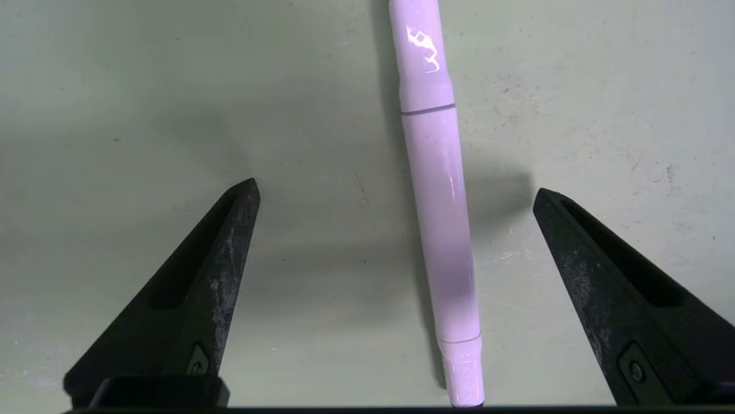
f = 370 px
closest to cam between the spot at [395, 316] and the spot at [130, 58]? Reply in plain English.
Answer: the spot at [130, 58]
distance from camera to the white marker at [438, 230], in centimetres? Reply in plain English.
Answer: 11.6cm or so.
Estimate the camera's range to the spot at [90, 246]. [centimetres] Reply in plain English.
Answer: Roughly 12.5cm from the viewpoint.
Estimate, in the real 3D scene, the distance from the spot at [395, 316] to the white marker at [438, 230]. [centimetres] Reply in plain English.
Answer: Roughly 4.4cm in a straight line.
